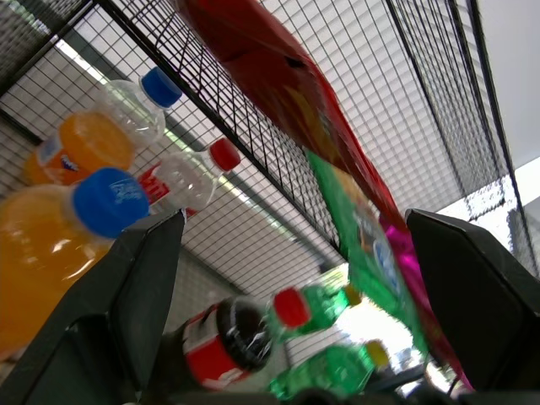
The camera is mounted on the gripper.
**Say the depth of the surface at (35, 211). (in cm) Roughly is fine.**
approx. 16 cm

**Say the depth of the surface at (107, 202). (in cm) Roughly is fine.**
approx. 15 cm

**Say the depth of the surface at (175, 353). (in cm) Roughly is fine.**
approx. 28 cm

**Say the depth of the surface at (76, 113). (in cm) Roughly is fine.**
approx. 30 cm

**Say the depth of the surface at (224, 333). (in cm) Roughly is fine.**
approx. 26 cm

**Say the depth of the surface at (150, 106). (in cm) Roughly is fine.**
approx. 29 cm

